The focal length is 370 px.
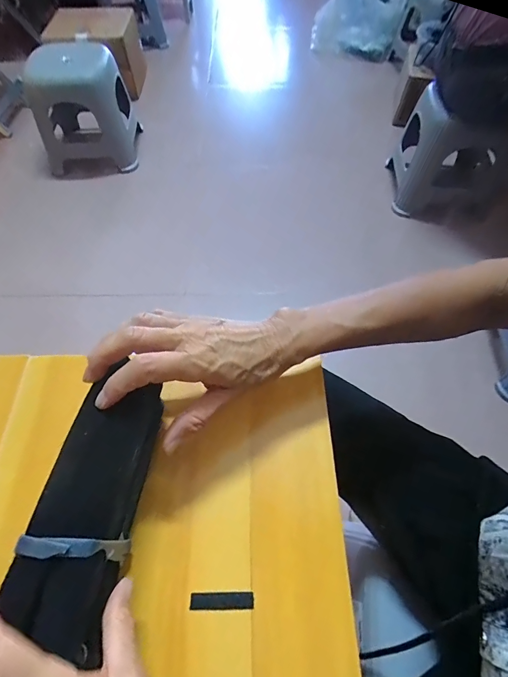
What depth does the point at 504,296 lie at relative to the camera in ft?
0.998

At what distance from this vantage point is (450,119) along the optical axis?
90.0 cm

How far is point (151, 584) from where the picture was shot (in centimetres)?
27.7

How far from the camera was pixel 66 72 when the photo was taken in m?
1.219

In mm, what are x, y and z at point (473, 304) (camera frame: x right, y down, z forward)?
(188, -29, 313)

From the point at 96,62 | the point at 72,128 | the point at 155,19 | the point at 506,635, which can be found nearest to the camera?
the point at 506,635

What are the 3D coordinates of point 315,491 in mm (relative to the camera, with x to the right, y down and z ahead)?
(53, 133, 316)

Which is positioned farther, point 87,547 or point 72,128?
point 72,128

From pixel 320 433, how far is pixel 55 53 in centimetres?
147.6

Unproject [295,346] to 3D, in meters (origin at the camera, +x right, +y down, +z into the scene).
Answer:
(0.034, 0.007, 0.298)

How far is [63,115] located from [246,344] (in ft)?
4.703

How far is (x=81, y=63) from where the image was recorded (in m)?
1.177

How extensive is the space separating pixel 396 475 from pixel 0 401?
432 mm

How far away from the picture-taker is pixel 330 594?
276 millimetres

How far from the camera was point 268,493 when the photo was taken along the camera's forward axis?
1.021 feet

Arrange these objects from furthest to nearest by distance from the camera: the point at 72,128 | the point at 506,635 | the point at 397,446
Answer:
the point at 72,128 > the point at 397,446 > the point at 506,635

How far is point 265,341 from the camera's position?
0.292 metres

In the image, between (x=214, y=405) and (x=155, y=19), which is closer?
(x=214, y=405)

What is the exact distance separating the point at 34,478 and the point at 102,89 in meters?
1.378

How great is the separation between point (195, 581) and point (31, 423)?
19.0 centimetres

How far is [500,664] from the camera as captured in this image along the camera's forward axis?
256 millimetres

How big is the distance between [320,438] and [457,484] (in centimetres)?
18.9

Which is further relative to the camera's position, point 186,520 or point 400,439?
point 400,439
